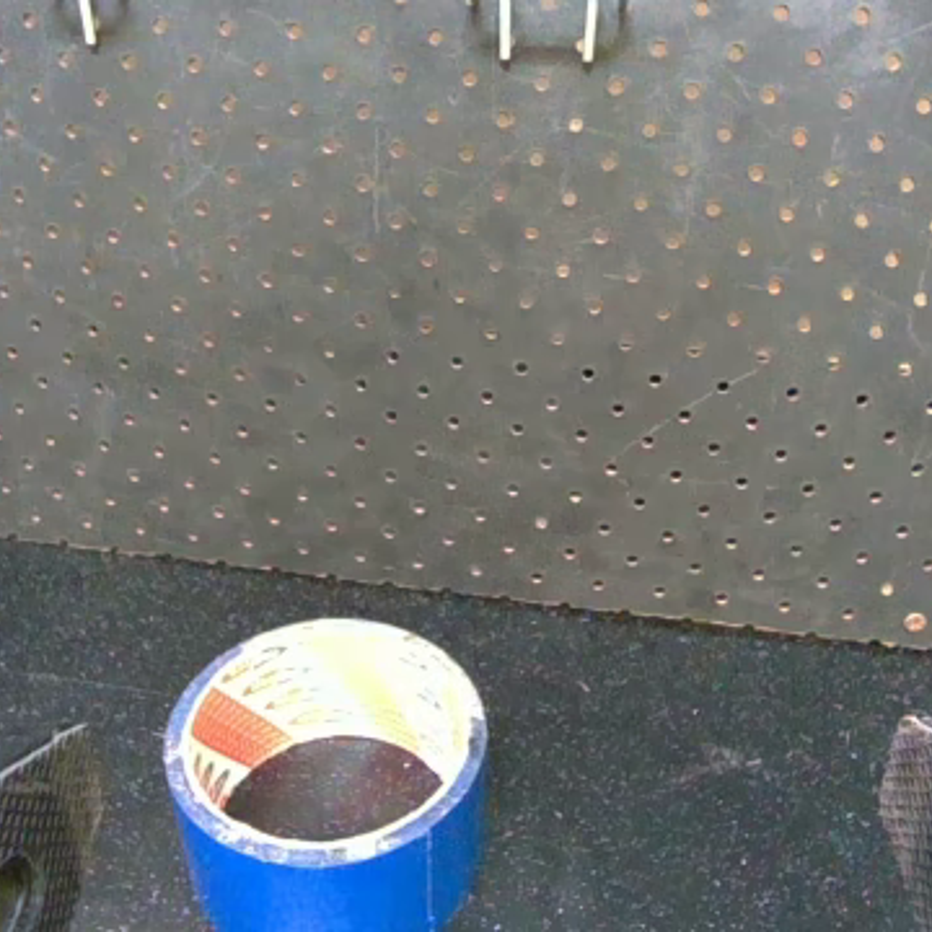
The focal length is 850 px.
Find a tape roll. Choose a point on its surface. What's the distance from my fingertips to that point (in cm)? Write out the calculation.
Where the fingertips would meet: pixel (497, 734), depth: about 9.9 cm
Tape roll: pixel (330, 723), depth: about 29.3 cm
Forward = object depth - fingertip depth = 29.3 - 9.9 = 19.4 cm
Right of the fingertips: about -5.7 cm
Down from the fingertips: about 5.6 cm
Straight-line distance = sqrt(forward^2 + right^2 + down^2) = sqrt(19.4^2 + (-5.7)^2 + 5.6^2) = 21.0 cm
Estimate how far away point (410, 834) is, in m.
0.213
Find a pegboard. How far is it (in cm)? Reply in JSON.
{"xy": [777, 322], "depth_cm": 31.4}
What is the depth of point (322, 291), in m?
0.339
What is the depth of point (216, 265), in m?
0.343
